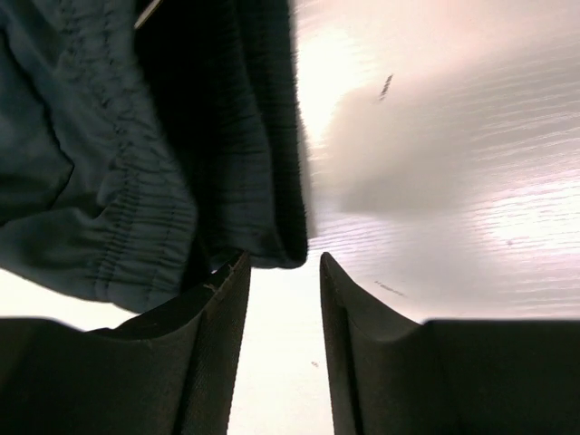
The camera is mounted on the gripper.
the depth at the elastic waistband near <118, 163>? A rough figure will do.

I'd say 18 centimeters.

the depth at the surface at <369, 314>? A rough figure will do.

I'd say 8 centimeters.

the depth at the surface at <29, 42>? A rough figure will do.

I'd say 17 centimeters.

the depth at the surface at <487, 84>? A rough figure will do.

I'd say 14 centimeters.

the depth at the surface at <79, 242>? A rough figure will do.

I'd say 19 centimeters.

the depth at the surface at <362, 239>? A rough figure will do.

I'd say 18 centimeters.

